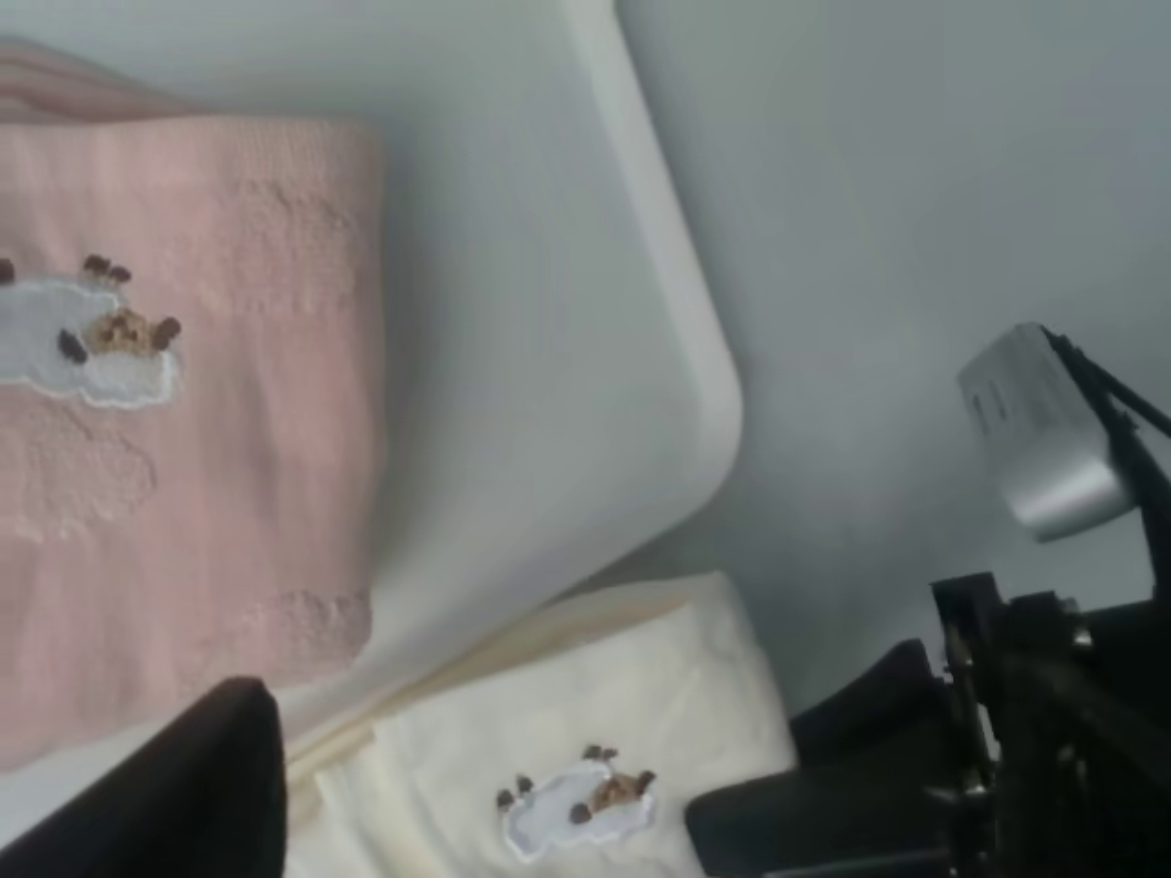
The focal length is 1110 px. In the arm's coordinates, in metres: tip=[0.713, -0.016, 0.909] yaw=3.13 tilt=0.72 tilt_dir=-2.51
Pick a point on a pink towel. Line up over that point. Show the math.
Pink towel: at (183, 383)
Where the gripper would land: (256, 600)
Gap right in the picture ~ -0.015 m
Gap up in the picture ~ 0.044 m
Picture right, in the arm's axes = (cos(yaw), sin(yaw)) = (cos(3.13), sin(3.13)) = (-1.000, 0.012)
Picture up, in the arm's axes = (-sin(yaw), cos(yaw)) = (-0.012, -1.000)
Move = gap right * picture right + gap up * picture up = -0.015 * (-1.000, 0.012) + 0.044 * (-0.012, -1.000) = (0.014, -0.044) m
Goal = tip + move = (0.713, -0.016) + (0.014, -0.044) = (0.727, -0.060) m
Length of the move = sqrt(0.014**2 + (-0.044)**2) = 0.046 m
Lined up to begin with (within 0.02 m)? 0.046 >= 0.02, so no
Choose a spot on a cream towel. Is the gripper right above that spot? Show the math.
Cream towel: at (606, 750)
Where the gripper would land: (256, 600)
Gap right in the picture ~ 0.103 m
Gap up in the picture ~ -0.052 m
Picture right, in the arm's axes = (cos(yaw), sin(yaw)) = (cos(3.13), sin(3.13)) = (-1.000, 0.012)
Picture up, in the arm's axes = (-sin(yaw), cos(yaw)) = (-0.012, -1.000)
Move = gap right * picture right + gap up * picture up = 0.103 * (-1.000, 0.012) + (-0.052) * (-0.012, -1.000) = (-0.102, 0.053) m
Goal = tip + move = (0.713, -0.016) + (-0.102, 0.053) = (0.611, 0.037) m
Length of the move = sqrt((-0.102)**2 + 0.053**2) = 0.115 m
Lined up (within 0.02 m)? 0.115 >= 0.02, so no
